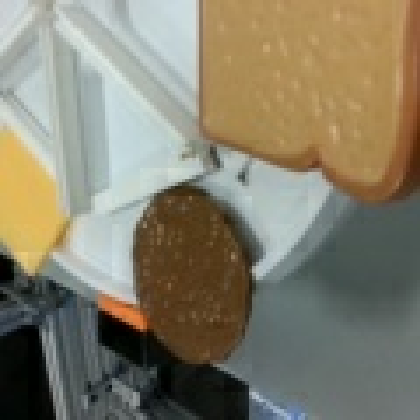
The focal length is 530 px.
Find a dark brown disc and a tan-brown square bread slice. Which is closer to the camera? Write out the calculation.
Dark brown disc: pixel (194, 271), depth ~ 21.1 cm
Tan-brown square bread slice: pixel (330, 85), depth ~ 13.2 cm
Depths: 13.2 < 21.1
Answer: tan-brown square bread slice
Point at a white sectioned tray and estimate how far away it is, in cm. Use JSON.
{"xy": [281, 218], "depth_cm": 18.5}
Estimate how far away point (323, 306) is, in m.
0.304
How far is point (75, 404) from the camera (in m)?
0.662
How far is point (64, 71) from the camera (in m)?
0.215
